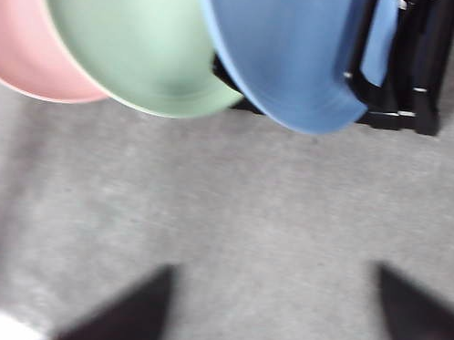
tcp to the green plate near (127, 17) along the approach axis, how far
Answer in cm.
Roughly 26.7 cm.
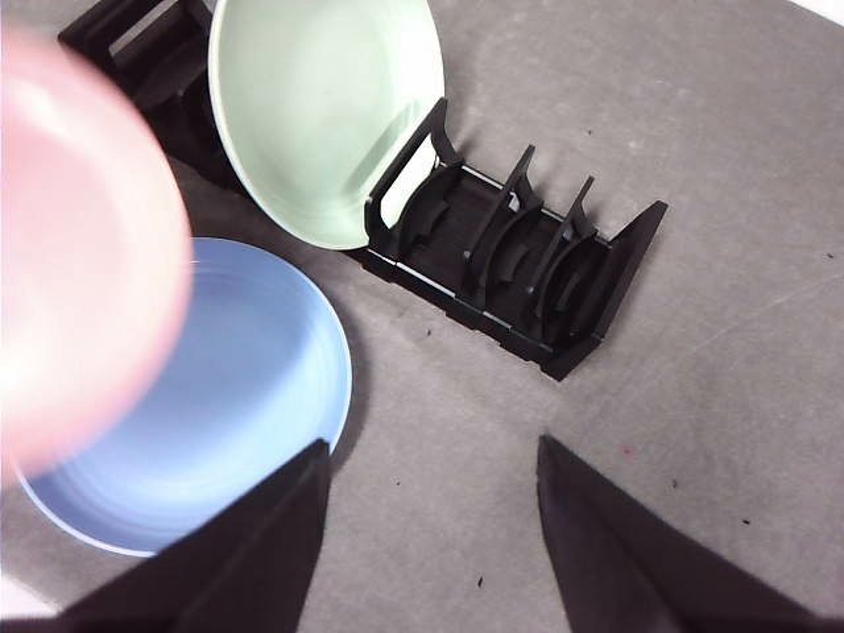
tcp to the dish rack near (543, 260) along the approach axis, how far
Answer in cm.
Roughly 25.9 cm.
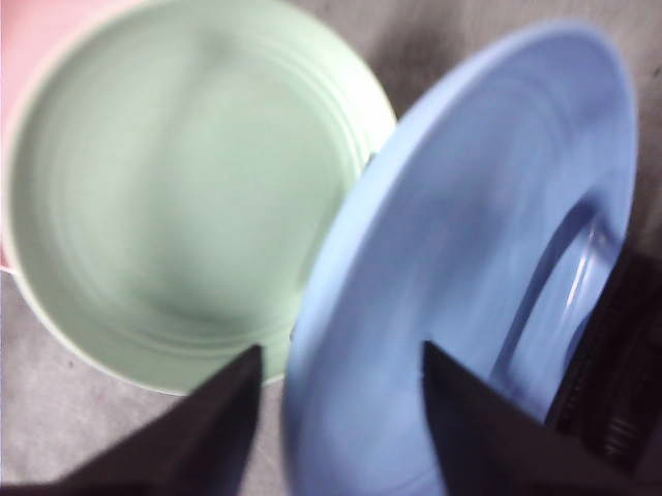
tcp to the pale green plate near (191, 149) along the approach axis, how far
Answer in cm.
Roughly 13.2 cm.
